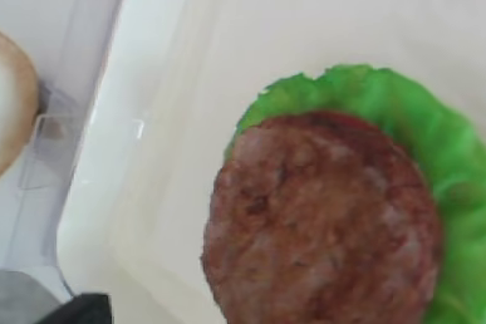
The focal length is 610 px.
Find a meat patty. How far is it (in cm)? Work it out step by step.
Location: (322, 256)
Edges: (209, 218), (437, 272)
Span in pixels = √((437 - 209)² + (272 - 218)²) = 234 px
Actual span ≈ 7.7 cm
Depth = focal length · actual span / span in pixels = 610 · 7.7 / 234 = 20.1 cm
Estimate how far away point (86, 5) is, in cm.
28.2
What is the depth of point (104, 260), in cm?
31.2
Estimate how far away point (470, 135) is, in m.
0.193
